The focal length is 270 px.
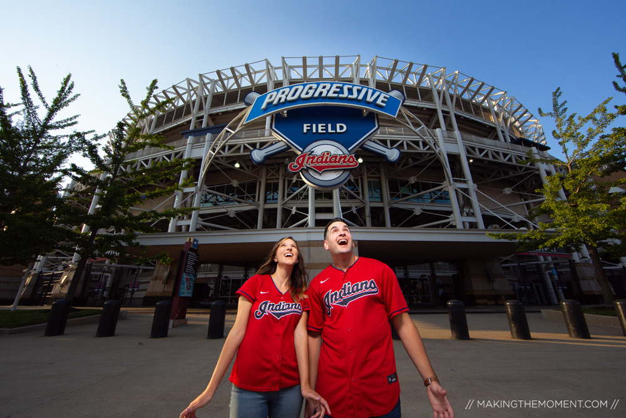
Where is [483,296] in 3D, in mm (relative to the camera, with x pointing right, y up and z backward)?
(12684, -6470, -19875)

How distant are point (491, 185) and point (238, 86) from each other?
28789mm

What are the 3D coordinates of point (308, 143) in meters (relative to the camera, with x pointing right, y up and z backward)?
(-0.30, 4.11, -16.86)

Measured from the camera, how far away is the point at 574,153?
44.0 feet

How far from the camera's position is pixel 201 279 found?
27.1 metres

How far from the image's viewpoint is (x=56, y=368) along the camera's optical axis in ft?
16.0

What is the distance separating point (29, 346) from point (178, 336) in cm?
347

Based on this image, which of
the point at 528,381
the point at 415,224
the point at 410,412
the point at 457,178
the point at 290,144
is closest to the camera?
the point at 410,412

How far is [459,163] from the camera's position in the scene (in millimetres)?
24797

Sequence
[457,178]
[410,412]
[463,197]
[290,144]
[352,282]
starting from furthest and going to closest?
[463,197]
[457,178]
[290,144]
[410,412]
[352,282]

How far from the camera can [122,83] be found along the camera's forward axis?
1391 cm

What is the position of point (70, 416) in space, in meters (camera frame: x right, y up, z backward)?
(-2.73, -2.33, -3.01)

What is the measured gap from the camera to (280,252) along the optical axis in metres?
2.54

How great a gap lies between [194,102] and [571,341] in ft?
120

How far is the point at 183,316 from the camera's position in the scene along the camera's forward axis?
421 inches

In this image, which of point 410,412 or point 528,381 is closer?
point 410,412

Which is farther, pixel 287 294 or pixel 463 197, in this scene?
pixel 463 197

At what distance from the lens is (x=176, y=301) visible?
1004 centimetres

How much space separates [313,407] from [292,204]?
22566mm

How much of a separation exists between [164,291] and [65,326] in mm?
11525

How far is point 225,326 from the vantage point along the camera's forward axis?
34.0 ft

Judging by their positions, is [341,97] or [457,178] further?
[457,178]

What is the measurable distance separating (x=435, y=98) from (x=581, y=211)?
730 inches
